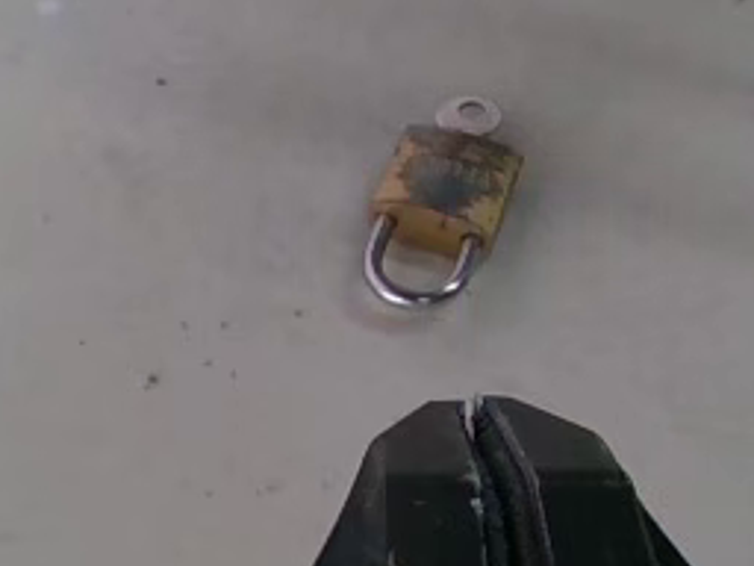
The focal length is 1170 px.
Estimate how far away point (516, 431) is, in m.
0.083
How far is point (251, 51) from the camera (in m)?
0.246
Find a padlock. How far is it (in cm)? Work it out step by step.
Pixel: (452, 181)
Edges: (375, 192), (494, 244)
Span in the image = sqrt((494 - 375)^2 + (244 - 192)^2) = 130 px
Real span: about 2.4 cm
Distance from the camera = focal length * real span / span in the image = 1170 * 2.4 / 130 = 21.6 cm
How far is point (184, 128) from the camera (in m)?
0.231
